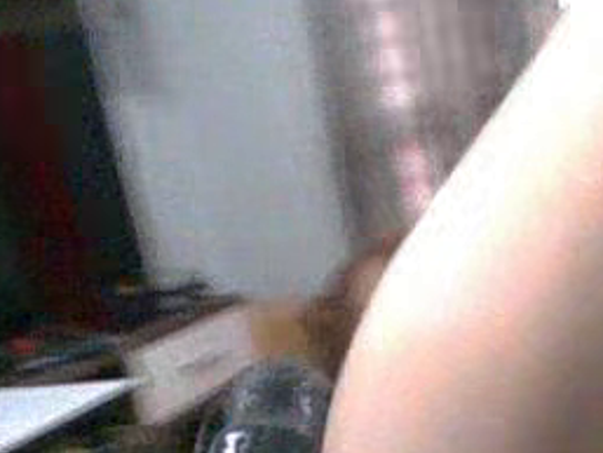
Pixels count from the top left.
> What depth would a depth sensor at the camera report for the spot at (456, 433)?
about 0.056 metres
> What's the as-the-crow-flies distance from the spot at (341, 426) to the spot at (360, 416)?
about 0.003 metres
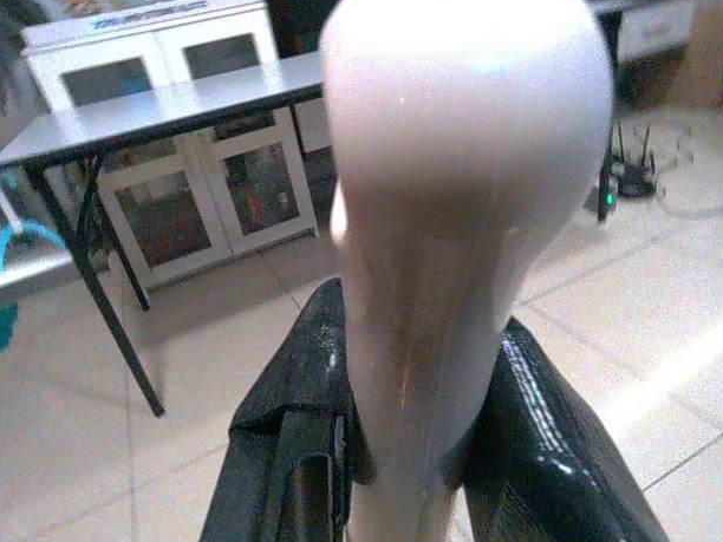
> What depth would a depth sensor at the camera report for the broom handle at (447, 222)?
about 0.048 metres
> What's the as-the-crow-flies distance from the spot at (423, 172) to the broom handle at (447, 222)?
about 0.006 metres
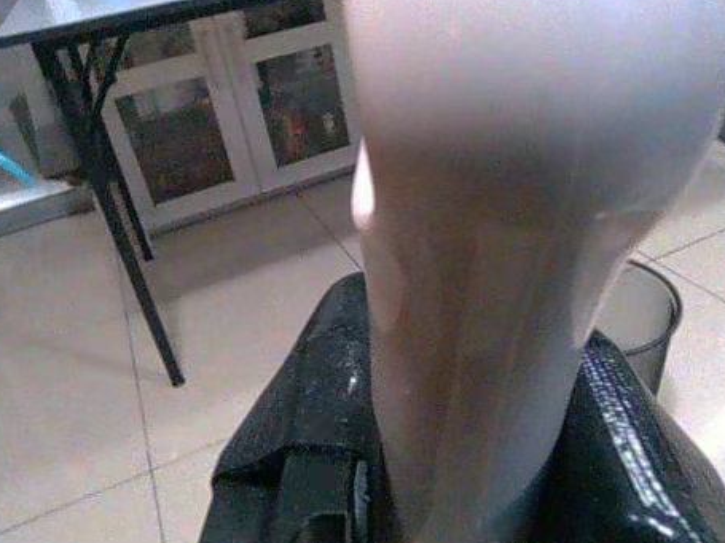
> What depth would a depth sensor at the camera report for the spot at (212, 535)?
about 0.061 metres
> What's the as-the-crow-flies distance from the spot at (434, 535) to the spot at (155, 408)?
about 1.136 metres
